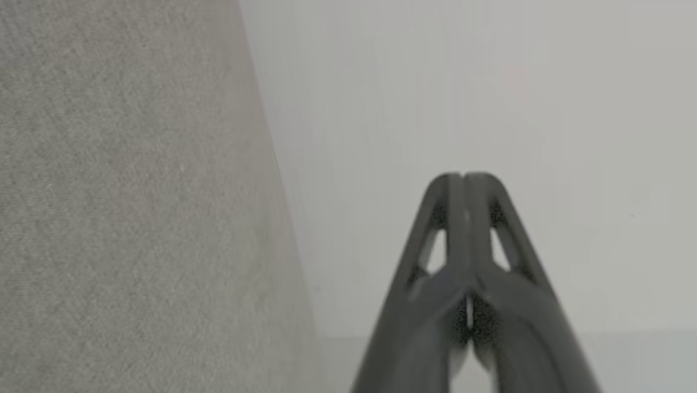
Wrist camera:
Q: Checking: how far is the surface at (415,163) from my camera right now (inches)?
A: 26.9 inches
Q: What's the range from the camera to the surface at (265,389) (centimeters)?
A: 44.5 centimeters
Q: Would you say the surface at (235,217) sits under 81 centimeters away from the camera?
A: Yes
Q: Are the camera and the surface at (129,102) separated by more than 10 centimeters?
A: Yes
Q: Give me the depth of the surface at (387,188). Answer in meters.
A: 0.720 meters
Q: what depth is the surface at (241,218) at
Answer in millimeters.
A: 405 millimeters
